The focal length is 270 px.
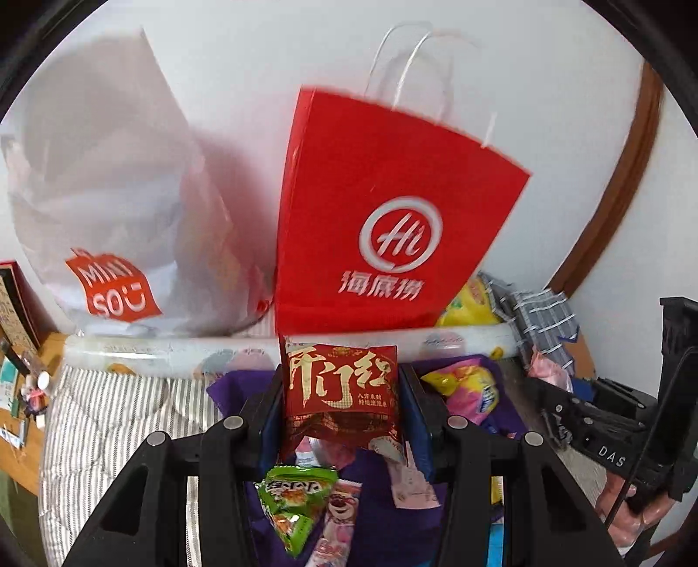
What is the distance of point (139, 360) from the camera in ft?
0.666

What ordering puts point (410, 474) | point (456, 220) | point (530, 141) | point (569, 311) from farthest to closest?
1. point (569, 311)
2. point (530, 141)
3. point (456, 220)
4. point (410, 474)

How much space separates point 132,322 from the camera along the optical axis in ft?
0.661

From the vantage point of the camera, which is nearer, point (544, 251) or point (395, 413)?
point (395, 413)

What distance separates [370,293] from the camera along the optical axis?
11.80 inches

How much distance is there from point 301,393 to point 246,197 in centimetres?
27.3

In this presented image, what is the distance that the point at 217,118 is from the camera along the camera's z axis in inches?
8.33

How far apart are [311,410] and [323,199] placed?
177mm

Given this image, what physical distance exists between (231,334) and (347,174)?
8.49 inches

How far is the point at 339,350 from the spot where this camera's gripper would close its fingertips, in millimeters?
31

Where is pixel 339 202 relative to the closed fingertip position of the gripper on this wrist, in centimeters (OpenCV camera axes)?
(-0.4, -12.0, 8.6)

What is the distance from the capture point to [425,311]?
1.100 ft

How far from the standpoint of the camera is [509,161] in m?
0.195

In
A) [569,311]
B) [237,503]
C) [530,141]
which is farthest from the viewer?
[569,311]

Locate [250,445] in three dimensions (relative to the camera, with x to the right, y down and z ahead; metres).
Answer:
(-0.028, 0.042, 0.067)

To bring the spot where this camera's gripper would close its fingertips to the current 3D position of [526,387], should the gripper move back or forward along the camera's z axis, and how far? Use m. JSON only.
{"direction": "forward", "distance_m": 0.026}

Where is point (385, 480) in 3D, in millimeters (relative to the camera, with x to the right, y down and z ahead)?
(40, 172, 217)

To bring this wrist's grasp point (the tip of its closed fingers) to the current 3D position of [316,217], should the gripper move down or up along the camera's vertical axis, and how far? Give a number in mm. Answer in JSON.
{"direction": "up", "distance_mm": 109}

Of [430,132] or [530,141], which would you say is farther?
[530,141]

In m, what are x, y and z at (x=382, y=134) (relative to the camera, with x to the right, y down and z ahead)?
(0.030, -0.131, 0.177)

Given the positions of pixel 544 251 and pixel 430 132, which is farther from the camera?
pixel 544 251

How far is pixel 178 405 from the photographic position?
22.1cm

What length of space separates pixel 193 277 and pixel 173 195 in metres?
0.077

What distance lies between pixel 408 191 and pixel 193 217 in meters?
0.183

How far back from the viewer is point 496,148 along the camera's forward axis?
0.293 m

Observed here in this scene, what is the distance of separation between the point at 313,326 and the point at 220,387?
13.9 cm

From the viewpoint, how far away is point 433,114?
0.252m
